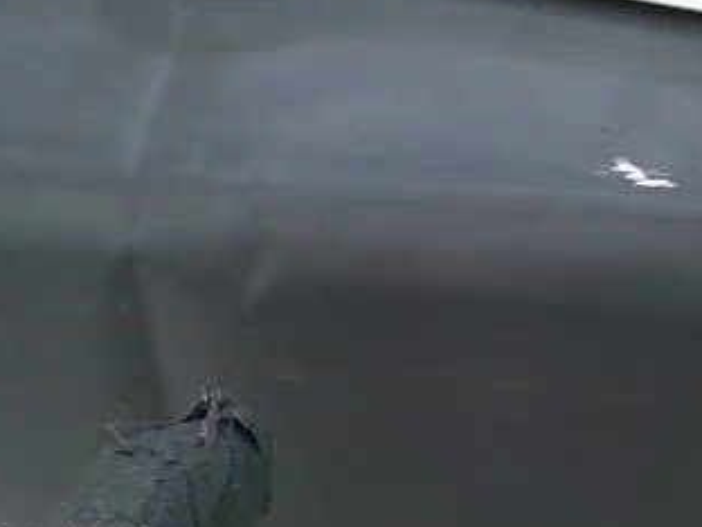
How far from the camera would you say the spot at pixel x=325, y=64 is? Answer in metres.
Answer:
About 0.223 metres
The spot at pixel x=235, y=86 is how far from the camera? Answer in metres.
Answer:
About 0.216 metres
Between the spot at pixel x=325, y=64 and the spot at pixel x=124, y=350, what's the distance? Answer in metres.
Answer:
About 0.080 metres
